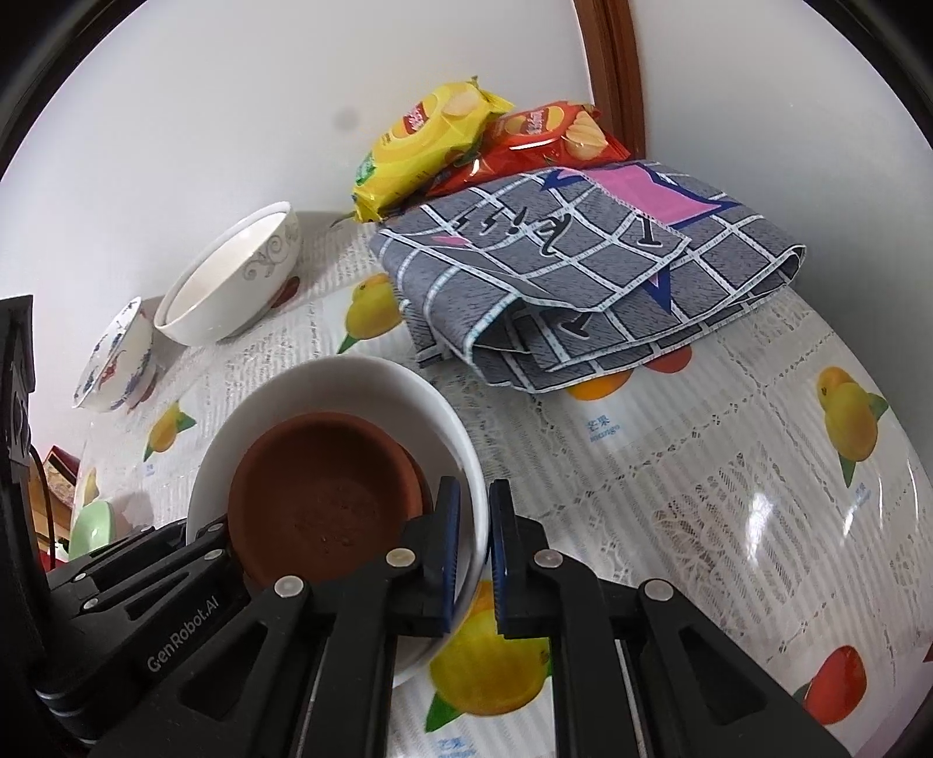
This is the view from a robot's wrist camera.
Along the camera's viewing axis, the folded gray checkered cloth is 19.1 centimetres out.
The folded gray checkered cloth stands 6.8 centimetres high.
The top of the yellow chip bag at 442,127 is 11.5 centimetres above the table.
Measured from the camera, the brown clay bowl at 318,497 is 12.5 centimetres away.
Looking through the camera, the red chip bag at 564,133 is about 25.5 centimetres away.
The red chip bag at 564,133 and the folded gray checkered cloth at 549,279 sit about 18.9 centimetres from each other.
